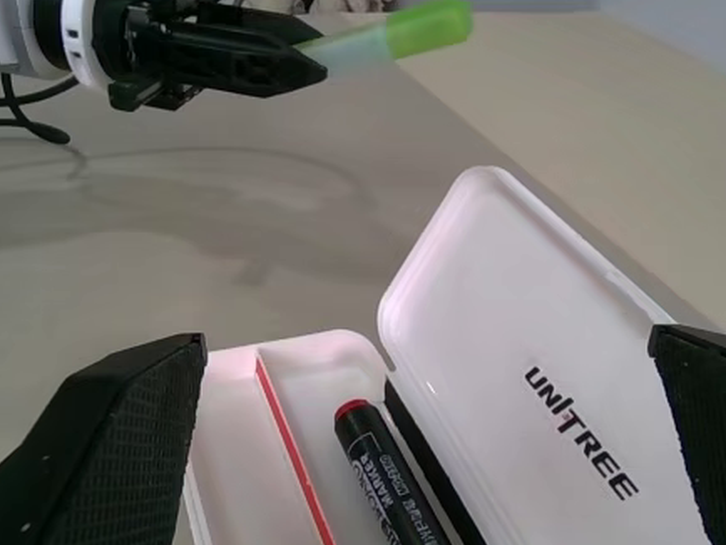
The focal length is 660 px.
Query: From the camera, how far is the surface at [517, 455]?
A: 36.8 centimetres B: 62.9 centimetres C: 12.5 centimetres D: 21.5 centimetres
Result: D: 21.5 centimetres
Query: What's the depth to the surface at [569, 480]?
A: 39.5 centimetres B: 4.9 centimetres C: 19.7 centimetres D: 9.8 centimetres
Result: C: 19.7 centimetres
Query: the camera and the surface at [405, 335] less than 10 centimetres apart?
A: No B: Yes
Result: A: No
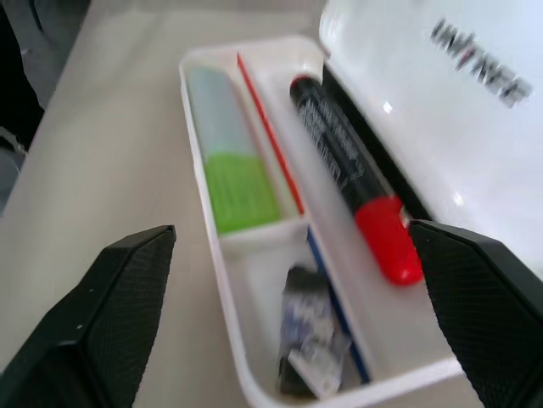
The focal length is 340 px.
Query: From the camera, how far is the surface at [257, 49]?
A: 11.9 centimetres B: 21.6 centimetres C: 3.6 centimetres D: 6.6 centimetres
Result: B: 21.6 centimetres
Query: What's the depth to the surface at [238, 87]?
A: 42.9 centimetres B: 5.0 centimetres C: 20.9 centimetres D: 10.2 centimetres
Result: C: 20.9 centimetres
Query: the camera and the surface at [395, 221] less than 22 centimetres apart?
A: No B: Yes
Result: B: Yes
